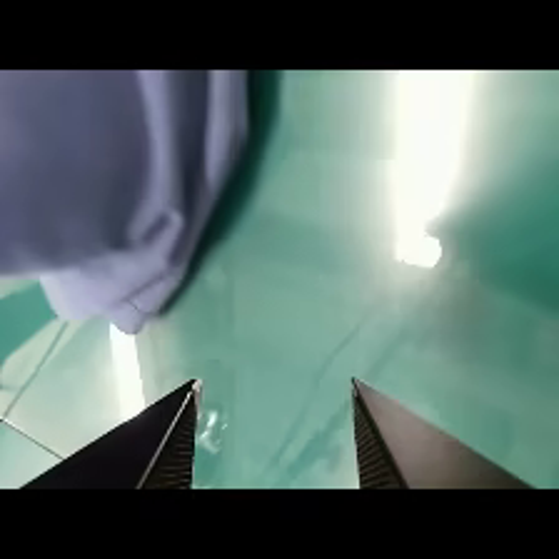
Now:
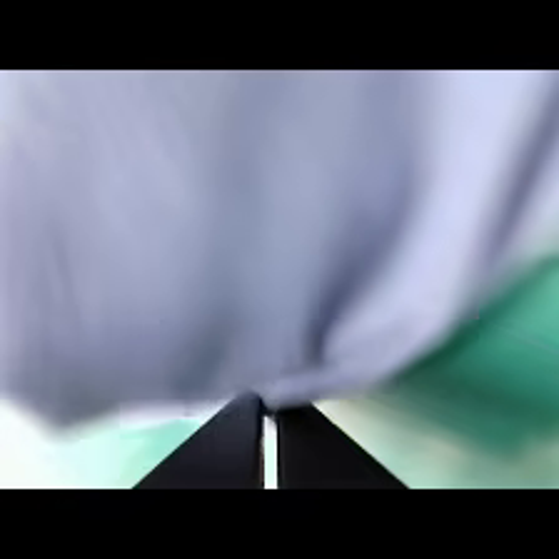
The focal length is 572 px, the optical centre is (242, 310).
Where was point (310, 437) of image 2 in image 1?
on the gripper
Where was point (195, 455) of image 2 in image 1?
on the gripper
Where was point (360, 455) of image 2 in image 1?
on the gripper
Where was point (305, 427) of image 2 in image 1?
on the gripper
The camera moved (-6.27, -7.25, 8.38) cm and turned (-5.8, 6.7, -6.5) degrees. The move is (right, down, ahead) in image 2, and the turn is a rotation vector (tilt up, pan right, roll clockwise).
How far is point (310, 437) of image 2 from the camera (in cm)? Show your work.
Match in image 1: it moves with the camera, so can't triangulate
Depth by eye ~ 12.6 cm
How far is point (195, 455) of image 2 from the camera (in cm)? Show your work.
Match in image 1: it moves with the camera, so can't triangulate
Depth by eye ~ 11.2 cm
